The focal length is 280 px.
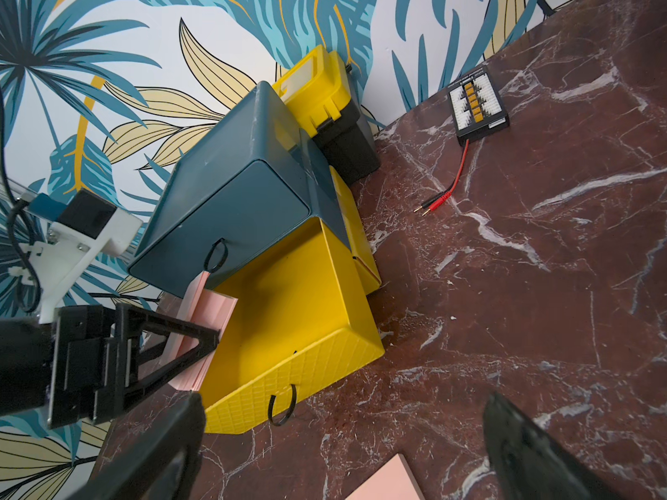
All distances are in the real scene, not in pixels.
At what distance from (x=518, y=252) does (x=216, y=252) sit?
31.6 cm

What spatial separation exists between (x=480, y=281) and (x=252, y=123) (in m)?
0.286

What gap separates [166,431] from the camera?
0.078 meters

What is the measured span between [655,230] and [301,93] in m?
0.420

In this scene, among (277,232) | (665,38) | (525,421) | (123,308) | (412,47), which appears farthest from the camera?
(412,47)

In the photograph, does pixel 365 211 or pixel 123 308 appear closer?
pixel 123 308

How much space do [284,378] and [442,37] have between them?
57.9cm

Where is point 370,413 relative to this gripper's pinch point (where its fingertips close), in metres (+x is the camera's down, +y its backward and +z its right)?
(0.115, -0.208, 0.037)

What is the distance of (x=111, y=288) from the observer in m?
0.794

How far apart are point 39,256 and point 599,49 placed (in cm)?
63.7

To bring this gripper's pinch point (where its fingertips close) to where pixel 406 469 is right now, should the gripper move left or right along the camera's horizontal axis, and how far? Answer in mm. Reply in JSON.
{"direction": "right", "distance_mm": 62}

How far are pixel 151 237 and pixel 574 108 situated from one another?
0.520 meters

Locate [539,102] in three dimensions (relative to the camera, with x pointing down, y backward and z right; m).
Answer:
(-0.189, -0.374, 0.283)

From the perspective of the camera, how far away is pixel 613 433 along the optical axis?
195 millimetres

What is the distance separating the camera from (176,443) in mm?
82

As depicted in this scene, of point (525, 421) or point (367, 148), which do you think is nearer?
point (525, 421)

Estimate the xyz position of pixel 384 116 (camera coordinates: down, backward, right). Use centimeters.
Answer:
(-26.7, -59.2, 10.9)

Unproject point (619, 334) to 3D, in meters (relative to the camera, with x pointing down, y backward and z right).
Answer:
(0.062, -0.217, 0.228)

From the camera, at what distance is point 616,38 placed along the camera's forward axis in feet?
1.158

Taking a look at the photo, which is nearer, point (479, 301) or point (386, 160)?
point (479, 301)

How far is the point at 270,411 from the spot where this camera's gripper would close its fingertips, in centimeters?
18.6

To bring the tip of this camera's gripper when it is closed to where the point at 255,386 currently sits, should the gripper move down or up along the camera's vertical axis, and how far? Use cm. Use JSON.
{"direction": "down", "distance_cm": 5.5}

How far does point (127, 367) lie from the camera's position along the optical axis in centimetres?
18.8

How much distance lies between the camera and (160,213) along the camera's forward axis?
34.2 centimetres

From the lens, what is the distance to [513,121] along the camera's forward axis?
0.385m

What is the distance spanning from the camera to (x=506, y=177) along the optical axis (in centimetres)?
34.8

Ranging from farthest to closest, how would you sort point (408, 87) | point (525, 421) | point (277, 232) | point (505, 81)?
point (408, 87) → point (505, 81) → point (277, 232) → point (525, 421)
